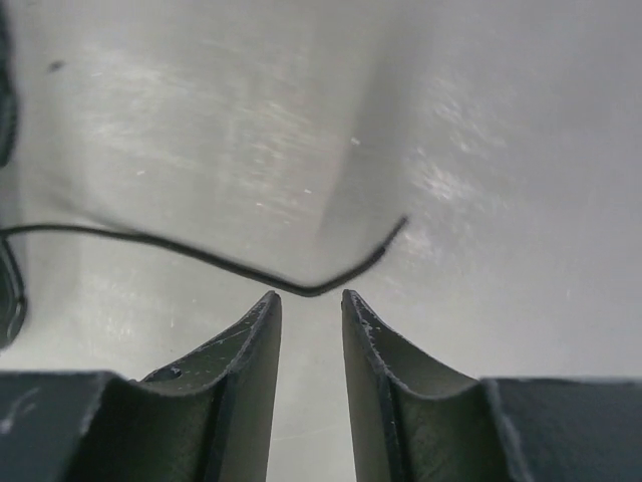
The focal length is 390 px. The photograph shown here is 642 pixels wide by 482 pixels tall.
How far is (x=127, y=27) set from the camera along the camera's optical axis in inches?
6.09

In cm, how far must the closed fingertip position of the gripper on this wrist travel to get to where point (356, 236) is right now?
4.6

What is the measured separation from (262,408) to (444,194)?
11.7cm

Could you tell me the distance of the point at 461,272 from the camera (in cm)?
18.4

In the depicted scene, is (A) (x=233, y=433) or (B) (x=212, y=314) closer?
(A) (x=233, y=433)

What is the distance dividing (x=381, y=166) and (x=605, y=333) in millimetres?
138

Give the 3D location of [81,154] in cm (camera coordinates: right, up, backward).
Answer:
(-11.3, 4.2, -18.3)

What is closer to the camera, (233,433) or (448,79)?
(233,433)

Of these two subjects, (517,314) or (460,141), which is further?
(517,314)

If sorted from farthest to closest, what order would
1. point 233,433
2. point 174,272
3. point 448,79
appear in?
point 174,272 → point 448,79 → point 233,433

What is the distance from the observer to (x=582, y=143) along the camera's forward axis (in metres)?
0.15

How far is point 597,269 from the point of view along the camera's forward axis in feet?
0.57

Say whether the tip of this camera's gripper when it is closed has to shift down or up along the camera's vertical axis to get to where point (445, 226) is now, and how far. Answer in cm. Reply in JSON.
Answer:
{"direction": "up", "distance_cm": 2.8}

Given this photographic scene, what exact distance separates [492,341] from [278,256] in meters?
0.12

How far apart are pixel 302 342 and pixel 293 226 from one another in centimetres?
7.1

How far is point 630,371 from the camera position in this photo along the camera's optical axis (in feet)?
0.65

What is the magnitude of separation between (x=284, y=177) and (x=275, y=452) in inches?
7.78

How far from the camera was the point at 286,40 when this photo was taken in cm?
14.9

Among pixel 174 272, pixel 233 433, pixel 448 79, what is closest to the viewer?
pixel 233 433

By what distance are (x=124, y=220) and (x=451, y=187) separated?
15.8cm

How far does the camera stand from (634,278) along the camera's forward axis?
173 mm

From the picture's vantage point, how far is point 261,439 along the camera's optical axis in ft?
0.31

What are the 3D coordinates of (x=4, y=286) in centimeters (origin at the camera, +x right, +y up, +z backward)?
(-17.5, -2.3, -21.5)

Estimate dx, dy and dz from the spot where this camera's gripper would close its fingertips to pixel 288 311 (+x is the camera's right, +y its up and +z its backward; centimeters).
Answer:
(-1.4, -1.6, -6.1)

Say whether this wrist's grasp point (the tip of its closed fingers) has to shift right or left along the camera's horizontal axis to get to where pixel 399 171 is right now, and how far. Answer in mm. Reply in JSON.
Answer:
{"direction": "right", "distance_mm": 37}

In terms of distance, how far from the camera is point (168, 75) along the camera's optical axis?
161mm

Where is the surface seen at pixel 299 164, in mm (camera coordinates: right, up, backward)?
(-9, 35, -171)
